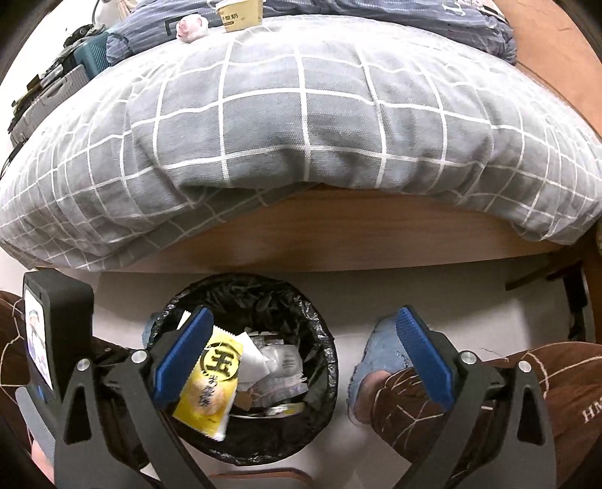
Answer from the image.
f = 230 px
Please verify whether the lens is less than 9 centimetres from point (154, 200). no
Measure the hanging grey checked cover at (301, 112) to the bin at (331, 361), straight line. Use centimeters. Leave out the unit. 26
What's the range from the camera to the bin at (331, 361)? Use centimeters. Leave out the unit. 26
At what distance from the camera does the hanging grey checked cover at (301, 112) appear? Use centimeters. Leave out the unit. 11
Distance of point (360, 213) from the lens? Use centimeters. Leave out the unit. 21
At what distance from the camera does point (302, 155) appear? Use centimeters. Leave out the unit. 12
